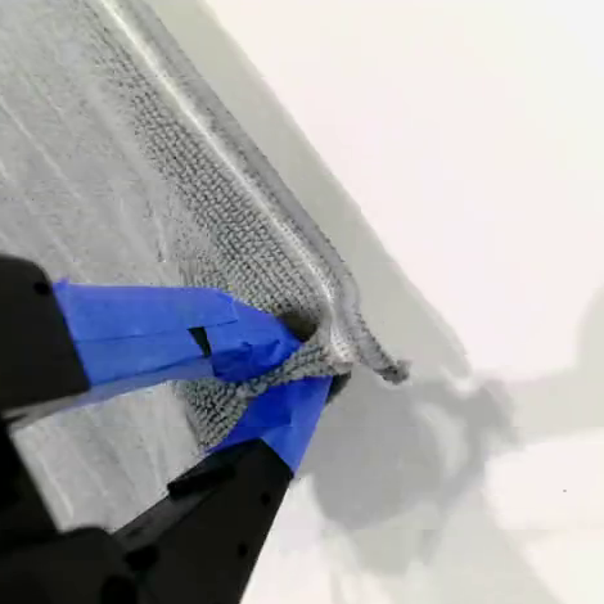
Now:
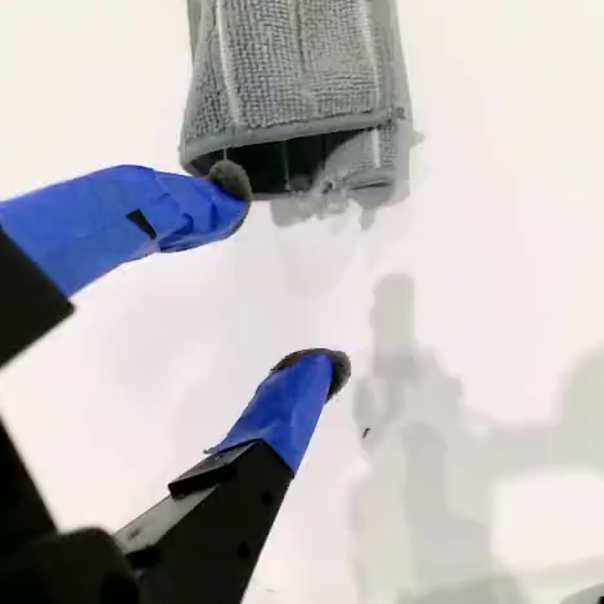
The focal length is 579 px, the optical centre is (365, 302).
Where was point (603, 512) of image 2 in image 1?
out of view
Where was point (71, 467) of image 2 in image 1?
out of view
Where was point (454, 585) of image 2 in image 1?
out of view
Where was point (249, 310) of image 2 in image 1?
out of view
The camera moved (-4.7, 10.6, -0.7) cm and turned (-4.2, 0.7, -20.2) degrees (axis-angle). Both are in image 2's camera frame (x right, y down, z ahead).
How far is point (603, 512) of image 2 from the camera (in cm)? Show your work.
Match in image 1: out of view, so can't triangulate
Depth ≈ 18.3 cm
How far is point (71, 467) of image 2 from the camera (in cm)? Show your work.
Match in image 1: out of view, so can't triangulate
Depth ≈ 26.4 cm
